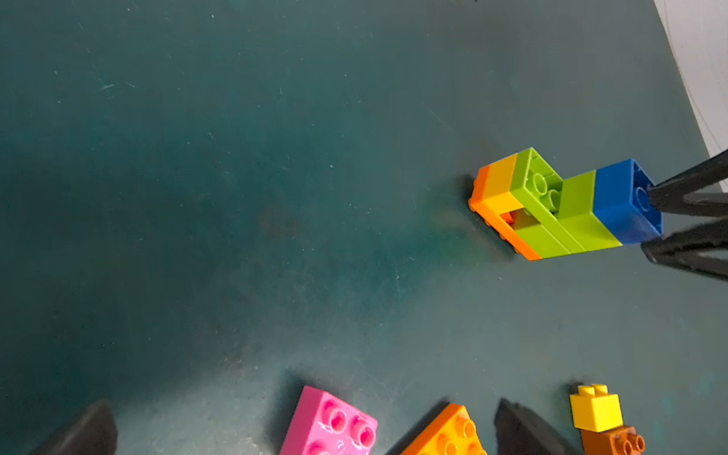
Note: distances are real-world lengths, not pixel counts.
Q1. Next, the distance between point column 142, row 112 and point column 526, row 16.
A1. The real-world distance between point column 142, row 112 and point column 526, row 16 is approximately 339 mm.

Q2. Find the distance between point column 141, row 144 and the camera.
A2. The depth of point column 141, row 144 is 156 mm.

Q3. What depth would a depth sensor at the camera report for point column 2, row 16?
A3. Seen from the camera, point column 2, row 16 lies at a depth of 133 mm.

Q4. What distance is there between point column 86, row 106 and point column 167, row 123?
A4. The estimated distance from point column 167, row 123 to point column 86, row 106 is 32 mm.

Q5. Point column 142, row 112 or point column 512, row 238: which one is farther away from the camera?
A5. Between point column 142, row 112 and point column 512, row 238, the more distant from the lens is point column 512, row 238.

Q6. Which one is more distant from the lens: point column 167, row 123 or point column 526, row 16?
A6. Comparing how far point column 167, row 123 and point column 526, row 16 are from the camera, the farther is point column 526, row 16.

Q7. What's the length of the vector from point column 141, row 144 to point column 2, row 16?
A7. Between point column 141, row 144 and point column 2, row 16, the distance is 69 mm.

